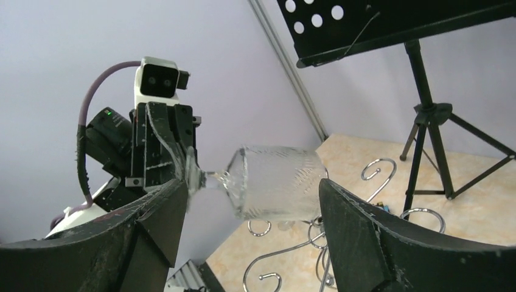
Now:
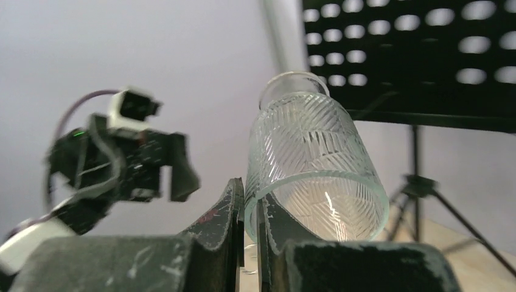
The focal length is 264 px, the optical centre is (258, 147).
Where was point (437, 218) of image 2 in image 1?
[466, 148]
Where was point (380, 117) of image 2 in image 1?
[368, 46]
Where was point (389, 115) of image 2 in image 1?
[377, 41]
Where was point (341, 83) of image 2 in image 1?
[320, 23]
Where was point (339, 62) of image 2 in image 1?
[310, 1]
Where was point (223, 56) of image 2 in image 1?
[206, 36]
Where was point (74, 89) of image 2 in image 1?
[69, 102]
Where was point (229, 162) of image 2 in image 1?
[239, 141]
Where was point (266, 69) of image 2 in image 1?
[253, 38]
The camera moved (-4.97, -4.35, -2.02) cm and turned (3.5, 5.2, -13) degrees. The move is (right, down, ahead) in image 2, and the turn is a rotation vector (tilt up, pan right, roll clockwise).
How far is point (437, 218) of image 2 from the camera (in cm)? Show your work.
In image 1: (466, 148)
Lens distortion: small
With the camera's turn undone = (466, 148) rotated by (-3.5, -5.2, 13) degrees = (424, 205)
Shift in x = 424 - 437 = -13 px
Pixels from centre = 424 - 258 = 166 px
Depth = (focal length · move right - pixels from centre · move ahead) / shift = (264 · (-4.97) - 166 · (-2.02)) / (-13) = (-1312.08 - (-335.32)) / (-13) = -976.76 / (-13) = 75.1 cm
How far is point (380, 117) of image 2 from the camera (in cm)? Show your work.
In image 1: (368, 46)
Lens distortion: small
With the camera's turn undone = (368, 46) rotated by (-3.5, -5.2, 13) degrees = (356, 90)
Shift in y = 90 - 117 = -27 px
Pixels from centre = 90 - 147 = -57 px
Depth = (focal length · move down - pixels from centre · move ahead) / shift = (264 · (-4.35) - (-57) · (-2.02)) / (-27) = (-1148.4 - 115.14) / (-27) = -1263.54 / (-27) = 46.8 cm
